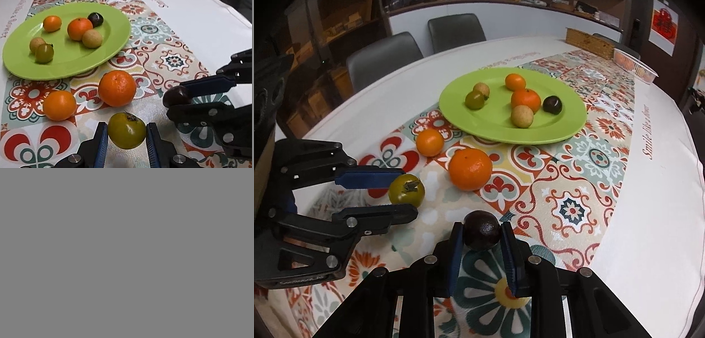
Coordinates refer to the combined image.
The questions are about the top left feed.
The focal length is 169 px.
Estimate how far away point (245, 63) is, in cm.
12.6
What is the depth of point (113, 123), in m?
0.117
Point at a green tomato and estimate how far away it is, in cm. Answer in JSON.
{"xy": [127, 130], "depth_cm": 11.2}
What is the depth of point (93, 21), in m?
0.270
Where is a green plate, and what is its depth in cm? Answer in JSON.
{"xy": [19, 60], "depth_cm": 21.3}
